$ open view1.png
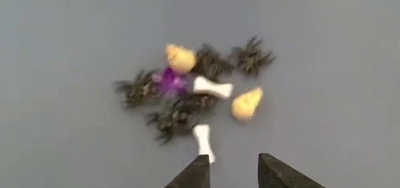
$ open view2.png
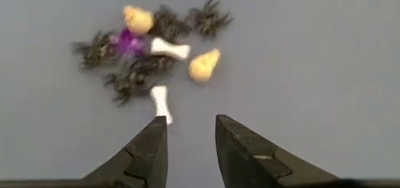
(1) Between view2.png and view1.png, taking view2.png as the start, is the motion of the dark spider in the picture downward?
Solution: yes
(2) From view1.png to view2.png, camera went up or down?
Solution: down
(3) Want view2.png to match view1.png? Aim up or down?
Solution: up
